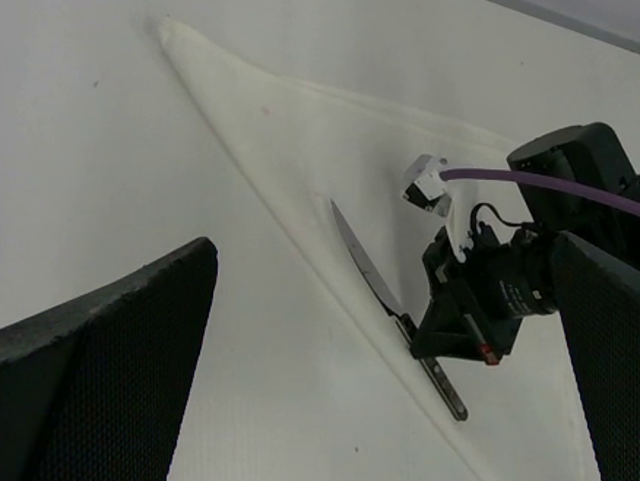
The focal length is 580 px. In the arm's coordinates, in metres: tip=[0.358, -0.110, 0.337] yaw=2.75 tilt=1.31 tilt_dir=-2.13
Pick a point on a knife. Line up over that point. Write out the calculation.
Knife: pixel (380, 285)
Spot straight below the gripper: (141, 341)
Offset right in the picture ~ 0.198 m
Offset up in the picture ~ 0.058 m
Picture right, in the arm's axes = (cos(yaw), sin(yaw)) = (cos(2.75), sin(2.75)) = (-0.924, 0.382)
Picture up, in the arm's axes = (-sin(yaw), cos(yaw)) = (-0.382, -0.924)
Move = offset right * picture right + offset up * picture up = 0.198 * (-0.924, 0.382) + 0.058 * (-0.382, -0.924) = (-0.205, 0.022) m
Goal = tip + move = (0.358, -0.110) + (-0.205, 0.022) = (0.153, -0.088) m
Distance to move = sqrt((-0.205)**2 + 0.022**2) = 0.206 m
Already lined up (within 0.02 m)? 0.206 >= 0.02, so no
